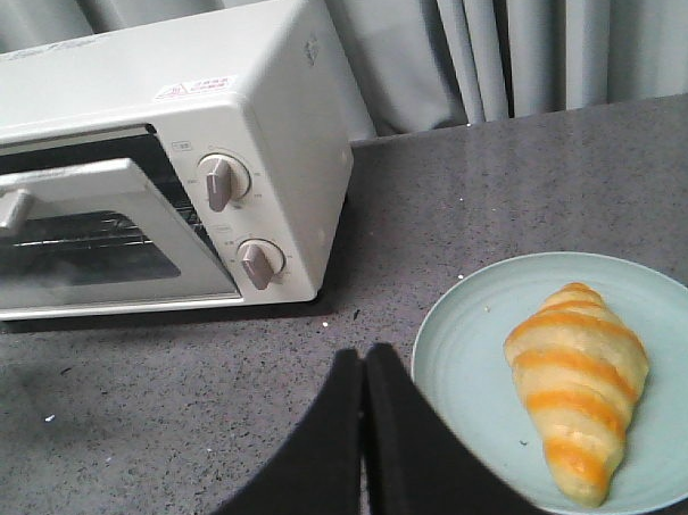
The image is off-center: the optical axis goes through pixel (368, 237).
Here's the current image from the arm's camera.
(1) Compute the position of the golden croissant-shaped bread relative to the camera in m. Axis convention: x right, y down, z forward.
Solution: (0.124, 0.075, 0.328)
